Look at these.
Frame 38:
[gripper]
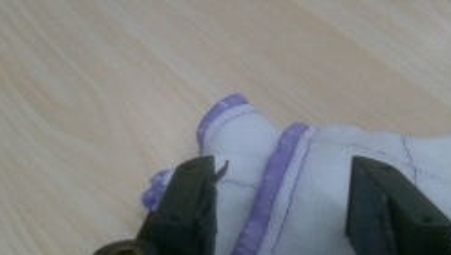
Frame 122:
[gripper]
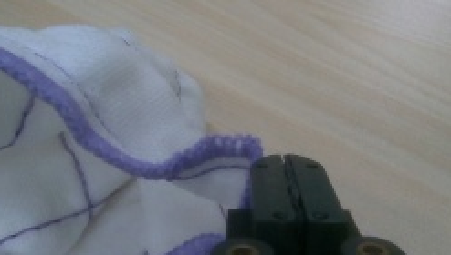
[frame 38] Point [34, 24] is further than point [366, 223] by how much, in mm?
130mm
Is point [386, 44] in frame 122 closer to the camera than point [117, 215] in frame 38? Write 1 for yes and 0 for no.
0
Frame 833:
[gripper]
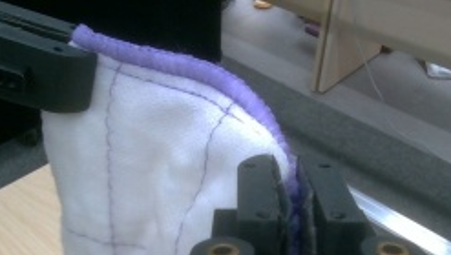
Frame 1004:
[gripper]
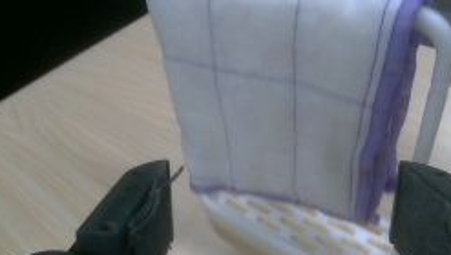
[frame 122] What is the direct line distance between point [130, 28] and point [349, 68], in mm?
114mm
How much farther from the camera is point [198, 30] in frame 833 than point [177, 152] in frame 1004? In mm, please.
1124mm
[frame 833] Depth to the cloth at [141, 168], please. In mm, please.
135mm
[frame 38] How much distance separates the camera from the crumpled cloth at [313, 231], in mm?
102mm
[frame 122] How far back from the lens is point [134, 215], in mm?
142mm
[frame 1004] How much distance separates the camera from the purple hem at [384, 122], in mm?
171mm
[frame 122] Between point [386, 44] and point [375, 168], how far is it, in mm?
71mm
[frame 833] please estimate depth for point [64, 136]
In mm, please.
153mm
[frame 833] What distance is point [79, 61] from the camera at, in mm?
133mm
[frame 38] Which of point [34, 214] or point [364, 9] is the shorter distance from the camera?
point [34, 214]
